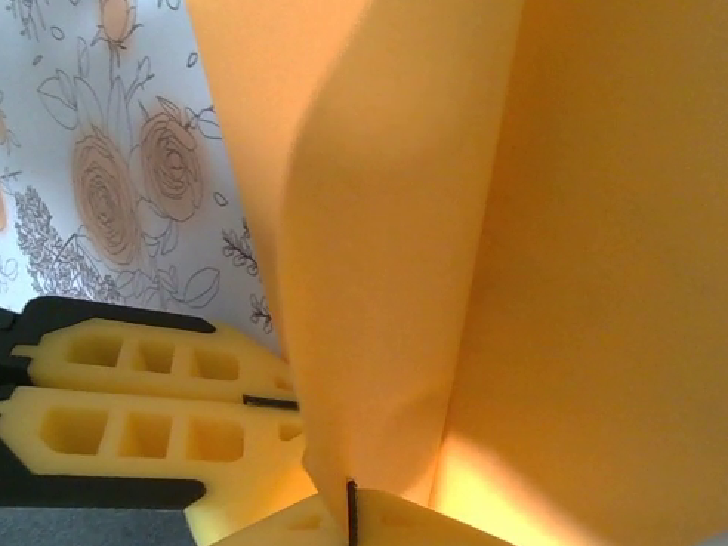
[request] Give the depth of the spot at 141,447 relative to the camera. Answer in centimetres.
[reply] 10.0 centimetres
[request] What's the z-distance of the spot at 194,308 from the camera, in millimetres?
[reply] 151 millimetres
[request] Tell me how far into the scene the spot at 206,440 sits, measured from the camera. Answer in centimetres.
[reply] 10.4 centimetres
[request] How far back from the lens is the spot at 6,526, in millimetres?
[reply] 80 millimetres
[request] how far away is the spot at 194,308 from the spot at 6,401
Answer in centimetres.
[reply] 5.9 centimetres
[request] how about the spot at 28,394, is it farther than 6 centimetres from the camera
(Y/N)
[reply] Y
